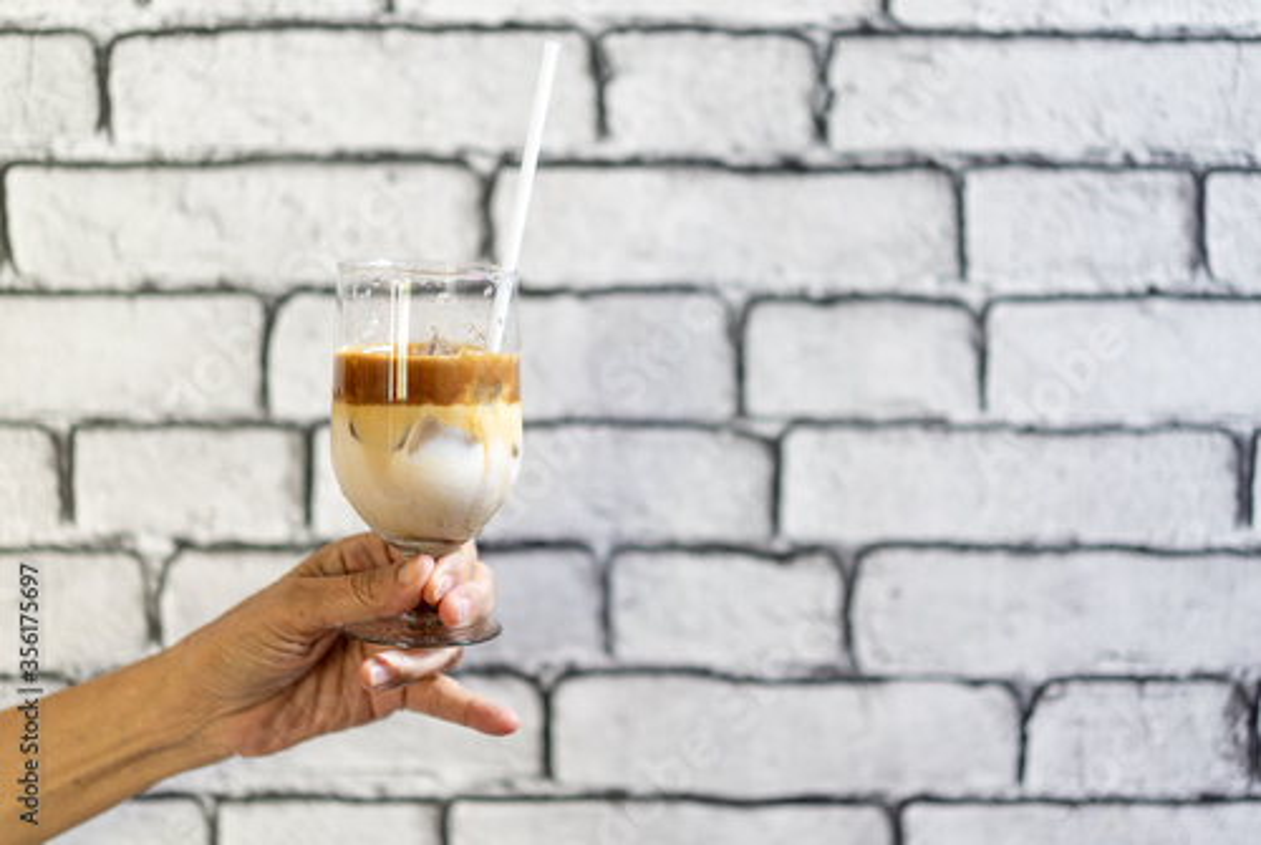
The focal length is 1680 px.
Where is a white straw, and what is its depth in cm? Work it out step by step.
Position in the image: (523, 190)
Opposite edges: (493, 351), (553, 41)
Span in pixels = √((553 - 493)² + (351 - 41)²) = 316 px
Real span ≈ 13.4 cm
Distance = focal length × real span / span in pixels = 1680 × 13.4 / 316 = 71.2 cm
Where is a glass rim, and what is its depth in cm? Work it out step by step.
Position in the image: (422, 266)
Opposite edges: (339, 263), (515, 273)
Span in pixels = √((515 - 339)² + (273 - 263)²) = 176 px
Real span ≈ 7.5 cm
Distance = focal length × real span / span in pixels = 1680 × 7.5 / 176 = 71.6 cm
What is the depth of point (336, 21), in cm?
86.3
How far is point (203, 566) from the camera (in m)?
0.879
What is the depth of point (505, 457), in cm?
72.2
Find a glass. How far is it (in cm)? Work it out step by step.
Position in the image: (427, 417)
Opposite edges: (422, 644), (427, 266)
Span in pixels = √((427 - 422)² + (644 - 266)²) = 378 px
Real span ≈ 15.9 cm
Distance = focal length × real span / span in pixels = 1680 × 15.9 / 378 = 70.7 cm
